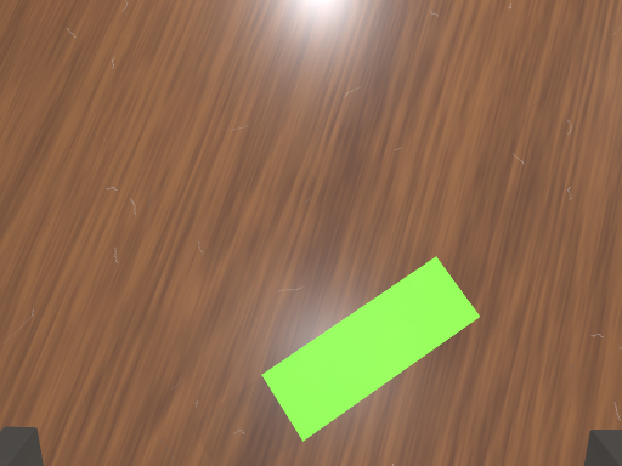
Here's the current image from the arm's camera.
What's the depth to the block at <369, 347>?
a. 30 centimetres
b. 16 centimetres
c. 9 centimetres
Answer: a
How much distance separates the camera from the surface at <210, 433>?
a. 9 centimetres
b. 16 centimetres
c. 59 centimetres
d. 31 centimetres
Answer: d
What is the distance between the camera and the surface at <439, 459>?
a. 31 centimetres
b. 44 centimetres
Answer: a
